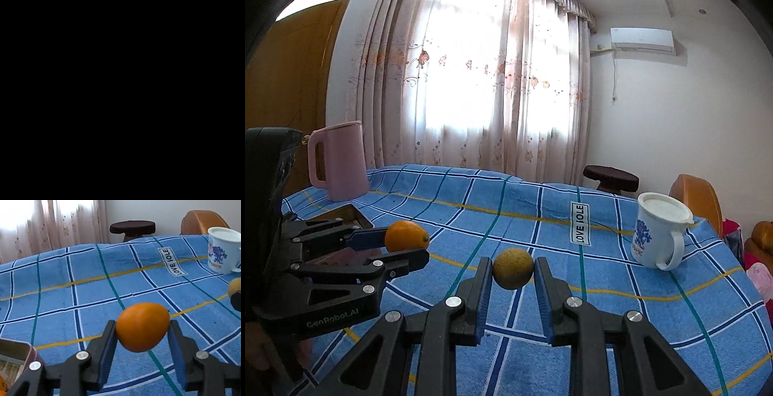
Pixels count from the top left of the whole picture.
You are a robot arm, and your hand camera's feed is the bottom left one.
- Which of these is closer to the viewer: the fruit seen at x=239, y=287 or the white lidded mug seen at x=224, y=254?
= fruit
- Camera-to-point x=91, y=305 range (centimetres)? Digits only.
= 27.7
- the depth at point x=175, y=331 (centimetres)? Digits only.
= 9.9
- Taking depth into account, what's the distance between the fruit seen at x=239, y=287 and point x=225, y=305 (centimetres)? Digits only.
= 14.0
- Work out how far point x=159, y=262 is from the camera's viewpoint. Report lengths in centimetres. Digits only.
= 36.2
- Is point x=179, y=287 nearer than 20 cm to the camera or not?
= no
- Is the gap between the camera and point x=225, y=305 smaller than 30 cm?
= yes
